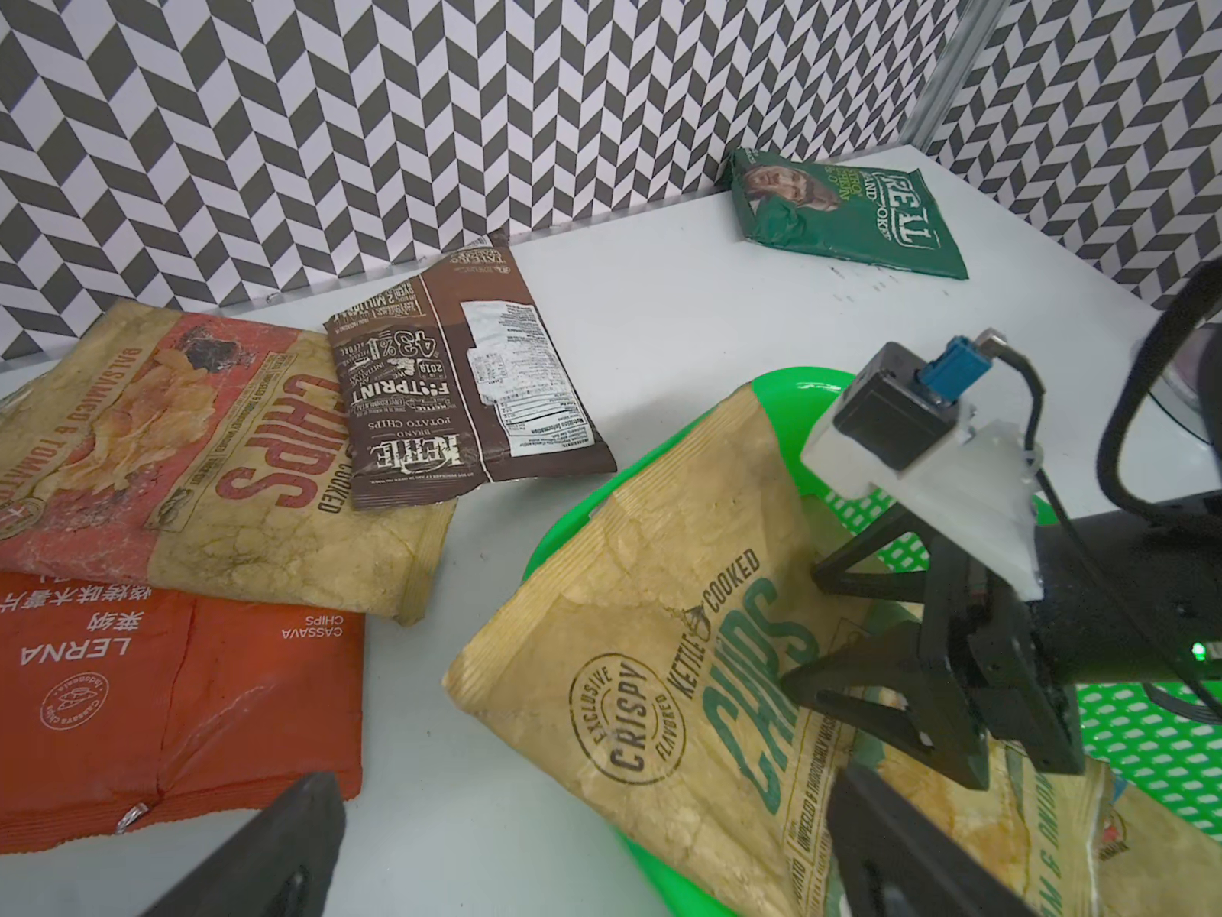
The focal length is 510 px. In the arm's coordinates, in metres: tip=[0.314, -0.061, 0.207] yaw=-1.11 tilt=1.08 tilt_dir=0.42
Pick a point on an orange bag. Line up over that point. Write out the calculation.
Orange bag: pixel (117, 708)
Spot straight below the gripper: (530, 833)
Error right in the image ≈ -0.196 m
Error up in the image ≈ 0.045 m
Image right, in the arm's axes = (cos(yaw), sin(yaw)) = (cos(-1.11), sin(-1.11)) = (0.445, -0.896)
Image up, in the arm's axes = (-sin(yaw), cos(yaw)) = (0.896, 0.445)
Move = error right × image right + error up × image up = -0.196 × (0.445, -0.896) + 0.045 × (0.896, 0.445) = (-0.047, 0.196) m
Goal = tip + move = (0.314, -0.061) + (-0.047, 0.196) = (0.267, 0.135) m
Distance to move = √((-0.047)² + 0.196²) = 0.202 m
Lined up before moving (within 0.02 m)? 0.202 ≥ 0.02, so no
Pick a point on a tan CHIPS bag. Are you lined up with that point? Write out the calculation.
Tan CHIPS bag: pixel (163, 466)
Spot straight below the gripper: (530, 833)
Error right in the image ≈ -0.216 m
Error up in the image ≈ 0.164 m
Image right, in the arm's axes = (cos(yaw), sin(yaw)) = (cos(-1.11), sin(-1.11)) = (0.445, -0.896)
Image up, in the arm's axes = (-sin(yaw), cos(yaw)) = (0.896, 0.445)
Move = error right × image right + error up × image up = -0.216 × (0.445, -0.896) + 0.164 × (0.896, 0.445) = (0.051, 0.267) m
Goal = tip + move = (0.314, -0.061) + (0.051, 0.267) = (0.365, 0.206) m
Distance to move = √(0.051² + 0.267²) = 0.272 m
Lined up (within 0.02 m)? 0.272 ≥ 0.02, so no
